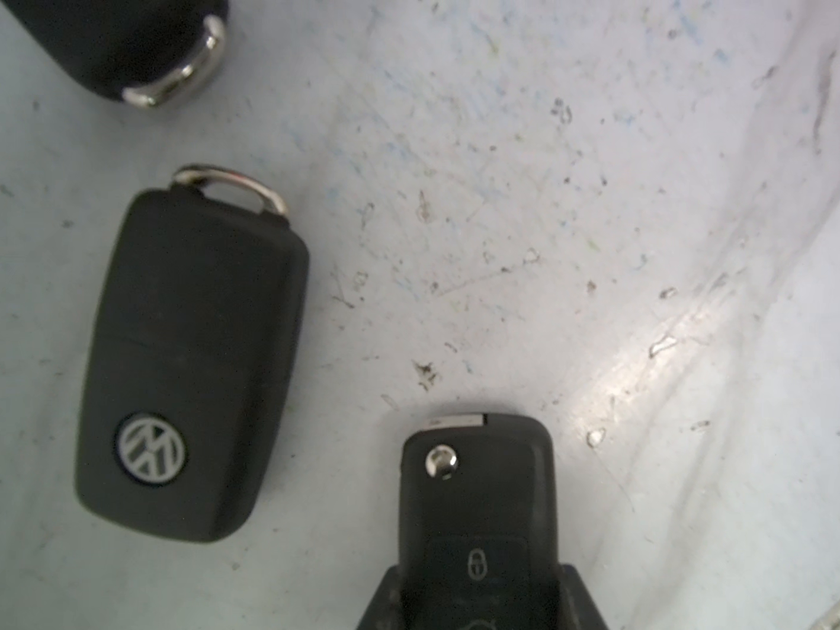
> To get the round logo sliding toward the black car key located at (477, 492), which side of it do I hit, left or right, camera view?
left
> Would a block dropped immediately to the image-left of the black car key located at (477, 492) crowd the space between the black car key located at (477, 492) and the round logo?
yes
